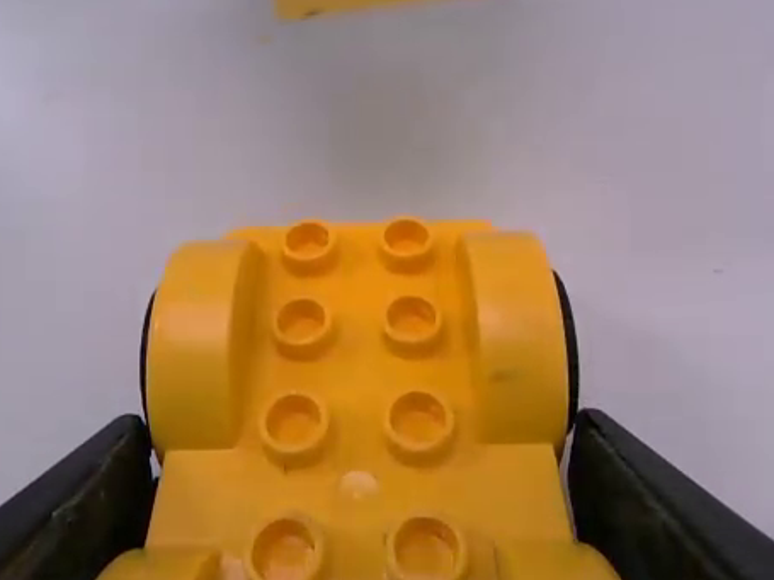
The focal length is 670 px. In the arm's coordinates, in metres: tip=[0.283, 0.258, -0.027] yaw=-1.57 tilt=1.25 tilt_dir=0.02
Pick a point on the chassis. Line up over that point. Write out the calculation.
Chassis: at (356, 368)
Going straight down, the gripper lands at: (362, 451)
Gap right in the image ≈ -0.001 m
Gap up in the image ≈ 0.007 m
Image right, in the arm's axes = (cos(yaw), sin(yaw)) = (cos(-1.57), sin(-1.57)) = (0.001, -1.000)
Image up, in the arm's axes = (-sin(yaw), cos(yaw)) = (1.000, 0.001)
Move = gap right × image right + gap up × image up = -0.001 × (0.001, -1.000) + 0.007 × (1.000, 0.001) = (0.007, 0.001) m
New position = tip + move = (0.283, 0.258) + (0.007, 0.001) = (0.290, 0.259) m
Distance to move = √(0.007² + 0.001²) = 0.007 m
Lined up to begin with (within 0.02 m)? 0.007 < 0.02, so yes
